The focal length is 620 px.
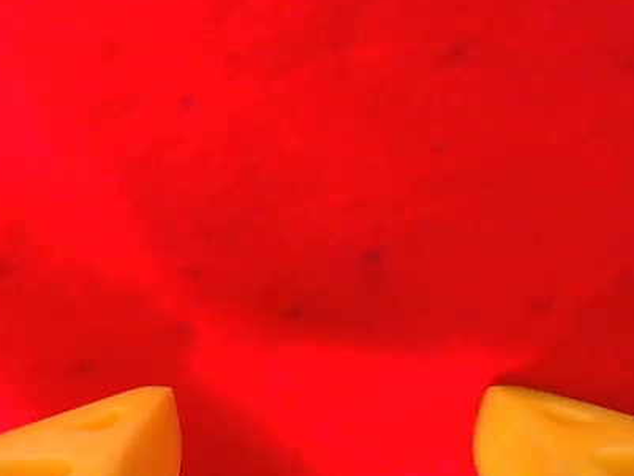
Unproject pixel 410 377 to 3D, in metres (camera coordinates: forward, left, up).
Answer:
(0.094, -0.014, -0.021)

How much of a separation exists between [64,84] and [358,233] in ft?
0.169

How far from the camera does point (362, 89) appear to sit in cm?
8.2

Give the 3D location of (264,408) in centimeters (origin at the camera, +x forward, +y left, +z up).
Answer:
(10.4, 0.8, -2.8)

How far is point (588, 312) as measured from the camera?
0.083 meters

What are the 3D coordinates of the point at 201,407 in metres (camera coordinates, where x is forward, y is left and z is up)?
(0.107, 0.019, -0.028)

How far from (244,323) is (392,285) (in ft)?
0.083

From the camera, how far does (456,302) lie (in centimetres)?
8.8

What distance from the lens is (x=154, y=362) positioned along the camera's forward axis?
4.15 inches

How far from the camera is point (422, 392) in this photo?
95 millimetres

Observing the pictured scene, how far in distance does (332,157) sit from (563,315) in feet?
0.124

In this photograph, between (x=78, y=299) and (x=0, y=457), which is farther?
(x=78, y=299)

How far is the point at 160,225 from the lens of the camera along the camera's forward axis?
9.8cm

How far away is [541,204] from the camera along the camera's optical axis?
80 mm

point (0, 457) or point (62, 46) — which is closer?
point (0, 457)

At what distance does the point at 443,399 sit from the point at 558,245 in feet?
0.096

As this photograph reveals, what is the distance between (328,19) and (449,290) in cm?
4.1

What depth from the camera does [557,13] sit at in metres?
0.072

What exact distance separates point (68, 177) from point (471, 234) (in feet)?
0.209

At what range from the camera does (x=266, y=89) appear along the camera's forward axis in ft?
0.283

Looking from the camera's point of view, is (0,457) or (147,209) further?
(147,209)
